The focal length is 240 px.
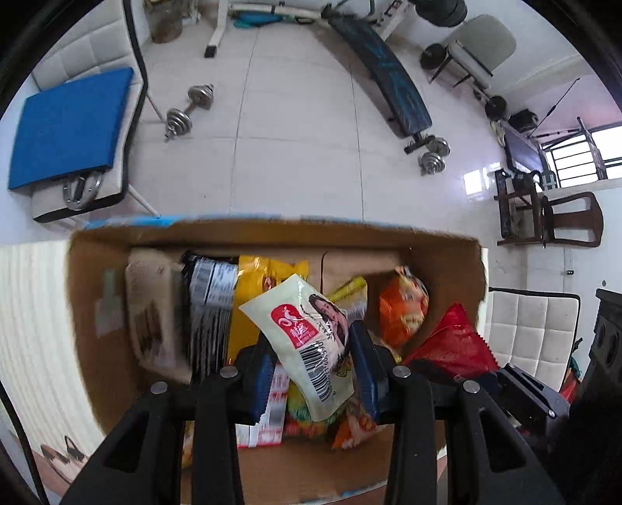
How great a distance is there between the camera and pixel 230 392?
0.070m

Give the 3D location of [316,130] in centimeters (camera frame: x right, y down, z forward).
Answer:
(1.0, -69.6, 117.1)

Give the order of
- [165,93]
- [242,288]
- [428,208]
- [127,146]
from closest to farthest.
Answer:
[242,288] → [127,146] → [165,93] → [428,208]

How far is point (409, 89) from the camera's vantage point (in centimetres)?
123.1

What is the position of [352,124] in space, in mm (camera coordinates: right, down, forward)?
(219, -778, 1231)

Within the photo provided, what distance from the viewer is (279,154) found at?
1.112 metres

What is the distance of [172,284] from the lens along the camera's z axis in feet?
0.643

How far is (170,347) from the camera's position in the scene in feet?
0.635

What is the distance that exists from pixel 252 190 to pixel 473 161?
67.05 inches

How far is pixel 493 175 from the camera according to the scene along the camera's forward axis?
5.230 feet

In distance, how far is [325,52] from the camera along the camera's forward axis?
3.902 feet

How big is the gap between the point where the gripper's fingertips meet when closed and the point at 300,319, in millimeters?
23

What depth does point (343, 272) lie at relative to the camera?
0.276 metres

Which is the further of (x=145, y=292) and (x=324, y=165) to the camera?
(x=324, y=165)

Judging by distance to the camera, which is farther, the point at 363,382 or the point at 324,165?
the point at 324,165

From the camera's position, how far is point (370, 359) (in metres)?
0.089

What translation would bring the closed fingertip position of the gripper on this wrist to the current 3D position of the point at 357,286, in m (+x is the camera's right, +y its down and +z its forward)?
(0.048, -0.003, 0.131)

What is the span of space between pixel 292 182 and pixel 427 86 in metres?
1.480

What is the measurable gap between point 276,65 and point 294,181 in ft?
2.700

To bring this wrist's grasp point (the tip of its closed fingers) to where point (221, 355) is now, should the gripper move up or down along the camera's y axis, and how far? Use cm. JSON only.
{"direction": "down", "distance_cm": 6.6}

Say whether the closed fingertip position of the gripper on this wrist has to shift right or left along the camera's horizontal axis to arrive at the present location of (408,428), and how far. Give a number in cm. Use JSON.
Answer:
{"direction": "right", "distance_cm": 2.7}

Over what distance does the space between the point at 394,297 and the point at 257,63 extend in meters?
1.536

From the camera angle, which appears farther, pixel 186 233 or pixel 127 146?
pixel 127 146

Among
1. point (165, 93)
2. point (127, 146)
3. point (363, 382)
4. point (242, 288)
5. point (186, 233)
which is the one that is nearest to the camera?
point (363, 382)

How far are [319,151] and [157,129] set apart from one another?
882 millimetres

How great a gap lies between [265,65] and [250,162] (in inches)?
27.80

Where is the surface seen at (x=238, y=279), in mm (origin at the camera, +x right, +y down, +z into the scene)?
(-78, 22, 234)
